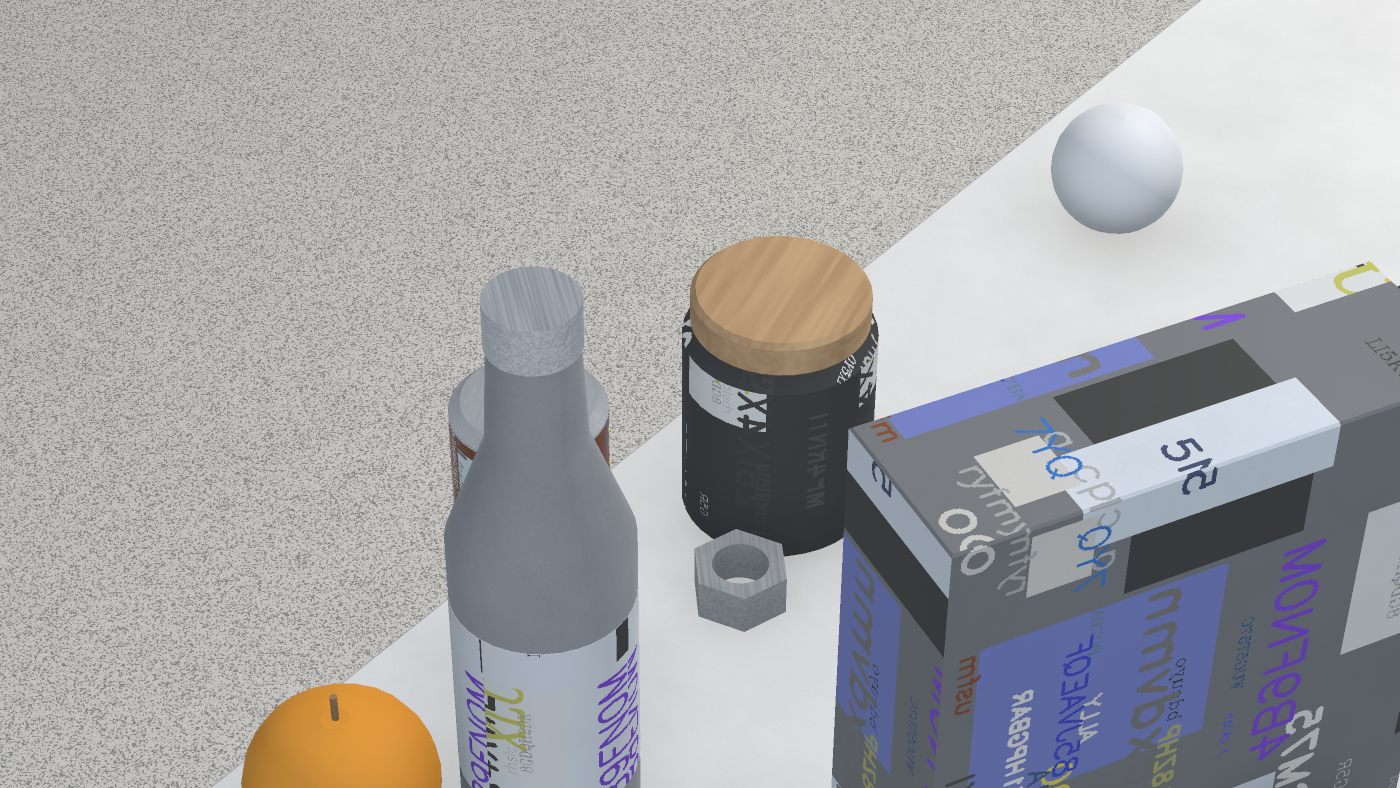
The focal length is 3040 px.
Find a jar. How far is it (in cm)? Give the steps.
Pixel: (775, 389)
Edges: (780, 236), (780, 543)
Size in pixels = 543 - 236 = 307 px
Real size ~ 11.3 cm
Depth = focal length * real size / size in pixels = 3040 * 11.3 / 307 = 111.9 cm
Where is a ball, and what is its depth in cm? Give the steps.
Pixel: (1117, 168)
Edges: (1051, 168), (1182, 168)
Size in pixels = 1182 - 1051 = 131 px
Real size ~ 5.4 cm
Depth = focal length * real size / size in pixels = 3040 * 5.4 / 131 = 125.3 cm
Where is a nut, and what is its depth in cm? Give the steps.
Pixel: (740, 597)
Edges: (695, 580), (786, 580)
Size in pixels = 786 - 695 = 91 px
Real size ~ 3.3 cm
Depth = focal length * real size / size in pixels = 3040 * 3.3 / 91 = 110.2 cm
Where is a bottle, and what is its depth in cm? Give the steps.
Pixel: (542, 562)
Edges: (445, 529), (636, 526)
Size in pixels = sqrt((636 - 445)**2 + (529 - 526)**2) = 191 px
Real size ~ 5.9 cm
Depth = focal length * real size / size in pixels = 3040 * 5.9 / 191 = 93.9 cm
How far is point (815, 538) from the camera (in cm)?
112.3
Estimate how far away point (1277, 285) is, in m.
1.259
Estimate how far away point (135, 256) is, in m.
2.253
